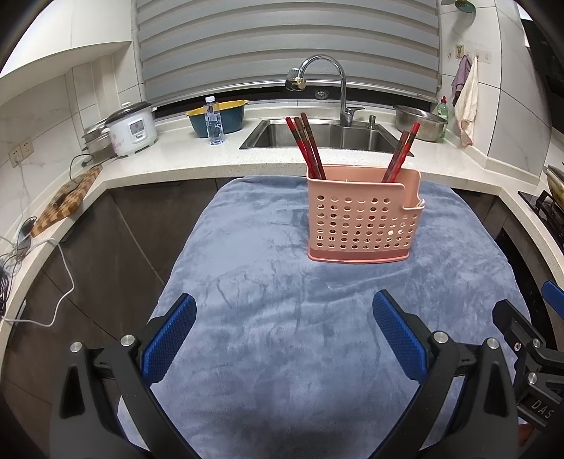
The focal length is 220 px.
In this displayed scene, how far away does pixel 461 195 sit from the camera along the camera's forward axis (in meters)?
0.53

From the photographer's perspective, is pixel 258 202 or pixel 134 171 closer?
pixel 258 202

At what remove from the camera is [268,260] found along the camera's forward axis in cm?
36.6

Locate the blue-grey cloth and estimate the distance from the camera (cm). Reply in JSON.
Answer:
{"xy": [268, 352], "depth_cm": 24.1}

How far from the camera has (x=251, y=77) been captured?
889 millimetres

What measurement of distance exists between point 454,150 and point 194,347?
1.11m

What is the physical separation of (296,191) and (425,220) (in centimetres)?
31.6

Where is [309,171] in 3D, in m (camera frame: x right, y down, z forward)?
(0.041, -0.087, 0.318)

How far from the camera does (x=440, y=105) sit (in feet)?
2.43

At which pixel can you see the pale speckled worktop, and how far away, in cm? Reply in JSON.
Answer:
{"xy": [197, 159], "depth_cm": 62.4}

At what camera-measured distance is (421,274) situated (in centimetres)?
30.3

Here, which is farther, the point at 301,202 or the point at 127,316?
the point at 127,316

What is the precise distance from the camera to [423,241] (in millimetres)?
359

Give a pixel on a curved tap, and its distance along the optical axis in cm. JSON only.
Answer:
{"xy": [343, 88], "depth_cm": 75.5}

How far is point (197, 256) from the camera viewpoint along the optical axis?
38.6 cm

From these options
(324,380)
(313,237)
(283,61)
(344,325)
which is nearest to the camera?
(324,380)

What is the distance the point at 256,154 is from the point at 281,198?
0.611 ft

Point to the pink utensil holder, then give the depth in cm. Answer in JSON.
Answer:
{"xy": [362, 219], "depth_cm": 29.7}

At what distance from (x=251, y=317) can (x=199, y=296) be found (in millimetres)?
95

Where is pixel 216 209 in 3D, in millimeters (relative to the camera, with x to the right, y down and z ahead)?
(-159, -48, 505)

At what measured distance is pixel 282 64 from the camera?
838mm

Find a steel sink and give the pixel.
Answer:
(317, 136)
